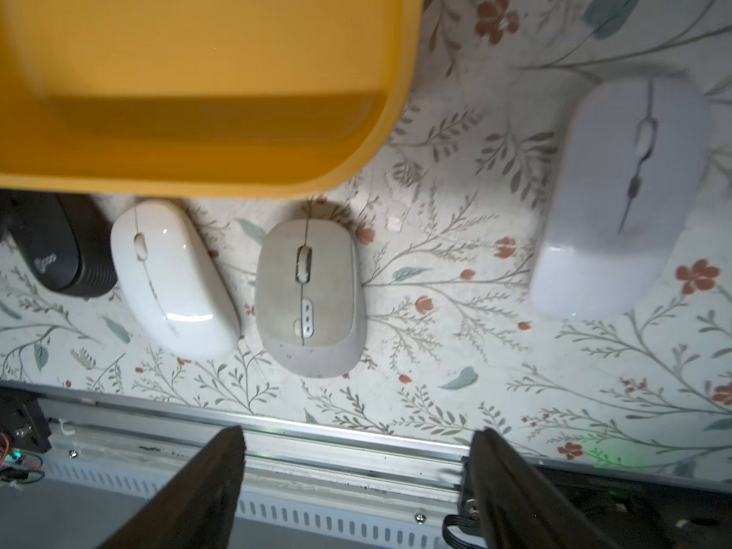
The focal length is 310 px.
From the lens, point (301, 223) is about 17.9 cm away.
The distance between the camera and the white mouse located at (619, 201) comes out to 14.2 cm.
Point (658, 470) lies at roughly 21.9 cm from the camera.
